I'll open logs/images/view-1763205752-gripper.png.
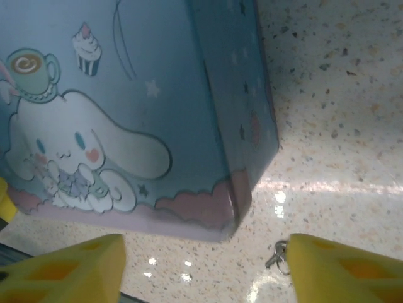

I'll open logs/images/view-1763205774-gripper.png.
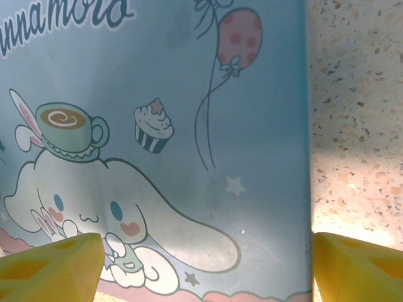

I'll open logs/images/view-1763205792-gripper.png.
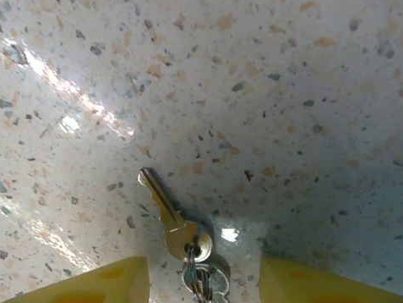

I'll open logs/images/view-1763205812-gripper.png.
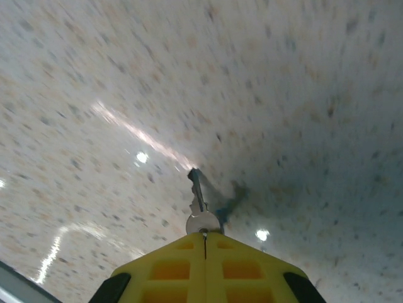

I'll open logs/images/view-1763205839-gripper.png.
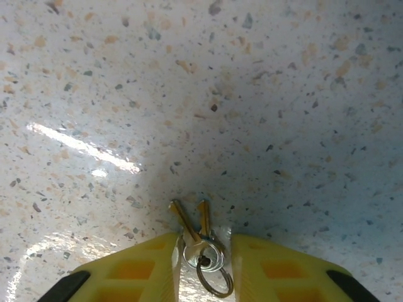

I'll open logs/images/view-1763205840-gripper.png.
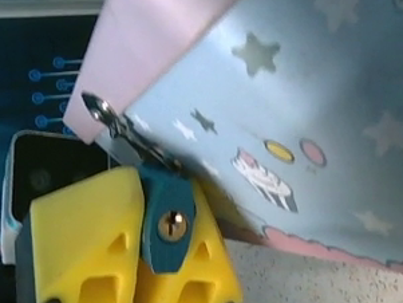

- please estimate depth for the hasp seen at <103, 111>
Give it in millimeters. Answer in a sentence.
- Looking through the camera, the hasp seen at <103, 111> is about 149 mm away.
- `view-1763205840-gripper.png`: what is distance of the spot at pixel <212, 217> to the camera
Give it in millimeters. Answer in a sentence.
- The camera sees the spot at pixel <212, 217> at a depth of 141 mm.
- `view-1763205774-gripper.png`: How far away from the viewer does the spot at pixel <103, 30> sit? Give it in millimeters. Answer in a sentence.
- The camera is separated from the spot at pixel <103, 30> by 73 mm.
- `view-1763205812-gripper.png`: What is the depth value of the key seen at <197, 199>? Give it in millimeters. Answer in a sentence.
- The estimated depth of the key seen at <197, 199> from the camera is 102 mm.
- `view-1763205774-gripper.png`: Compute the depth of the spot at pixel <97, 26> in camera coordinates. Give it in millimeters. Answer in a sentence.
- The camera is separated from the spot at pixel <97, 26> by 73 mm.
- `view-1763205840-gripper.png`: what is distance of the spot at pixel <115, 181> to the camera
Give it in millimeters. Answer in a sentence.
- The distance between the camera and the spot at pixel <115, 181> comes out to 139 mm.
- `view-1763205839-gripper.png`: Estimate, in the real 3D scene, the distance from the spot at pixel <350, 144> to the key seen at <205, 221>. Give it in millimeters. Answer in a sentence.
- The direct distance between the spot at pixel <350, 144> and the key seen at <205, 221> works out to 55 mm.
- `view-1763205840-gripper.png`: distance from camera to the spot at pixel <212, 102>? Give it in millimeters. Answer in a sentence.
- The estimated depth of the spot at pixel <212, 102> from the camera is 96 mm.
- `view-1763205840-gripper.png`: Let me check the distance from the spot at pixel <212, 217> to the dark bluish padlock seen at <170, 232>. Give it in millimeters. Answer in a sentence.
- Measured in 3D, the distance from the spot at pixel <212, 217> to the dark bluish padlock seen at <170, 232> is 15 mm.
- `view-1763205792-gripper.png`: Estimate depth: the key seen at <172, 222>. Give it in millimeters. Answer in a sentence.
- The distance from the camera to the key seen at <172, 222> is 90 mm.
